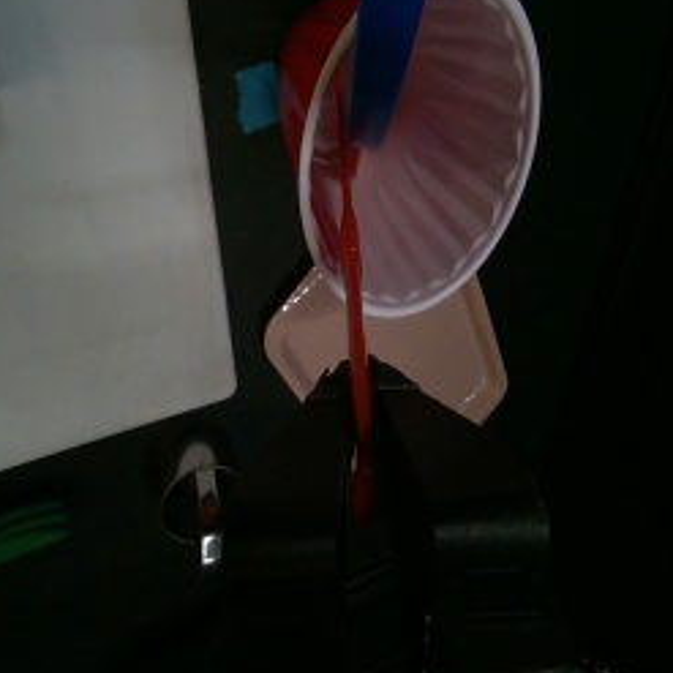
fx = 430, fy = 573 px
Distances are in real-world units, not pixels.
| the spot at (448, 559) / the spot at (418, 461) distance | 0.6 inches |
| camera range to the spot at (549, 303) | 16.3 inches |
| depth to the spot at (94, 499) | 12.1 inches |
